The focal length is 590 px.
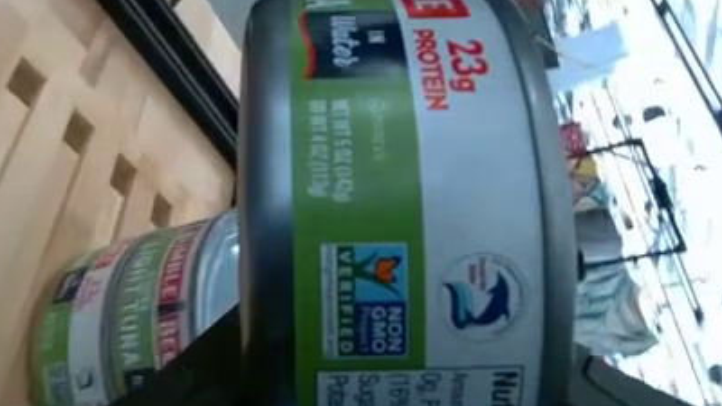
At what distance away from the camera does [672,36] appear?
13.232ft

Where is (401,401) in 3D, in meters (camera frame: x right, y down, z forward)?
(0.004, 0.021, 0.061)

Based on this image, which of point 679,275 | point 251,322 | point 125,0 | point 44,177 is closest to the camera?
point 251,322

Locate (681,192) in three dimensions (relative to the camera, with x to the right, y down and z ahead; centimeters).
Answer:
(198.7, -6.4, 389.8)

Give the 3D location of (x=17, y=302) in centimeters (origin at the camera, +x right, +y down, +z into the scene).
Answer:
(-10.7, 3.1, 17.0)

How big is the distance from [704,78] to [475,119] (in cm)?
440.4

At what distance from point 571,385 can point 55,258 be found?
175 millimetres

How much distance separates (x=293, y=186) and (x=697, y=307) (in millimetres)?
4353

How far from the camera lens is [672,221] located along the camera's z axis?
3.932 m

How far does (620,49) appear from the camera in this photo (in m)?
4.275

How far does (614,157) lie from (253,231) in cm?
435.8

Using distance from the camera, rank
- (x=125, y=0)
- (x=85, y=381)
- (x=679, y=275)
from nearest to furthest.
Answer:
(x=85, y=381) → (x=125, y=0) → (x=679, y=275)

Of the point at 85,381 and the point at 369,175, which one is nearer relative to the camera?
the point at 369,175

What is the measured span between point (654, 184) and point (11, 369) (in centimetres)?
430.8

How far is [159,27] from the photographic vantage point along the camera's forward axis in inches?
22.41

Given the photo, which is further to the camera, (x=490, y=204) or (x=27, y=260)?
(x=27, y=260)

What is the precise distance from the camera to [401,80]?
70 millimetres

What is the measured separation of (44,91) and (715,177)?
13.929 feet

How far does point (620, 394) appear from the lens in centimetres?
6.8

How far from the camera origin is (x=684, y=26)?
157.11 inches

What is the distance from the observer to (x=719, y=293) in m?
3.773

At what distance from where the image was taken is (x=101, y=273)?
17.2cm

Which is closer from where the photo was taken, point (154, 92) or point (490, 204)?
point (490, 204)
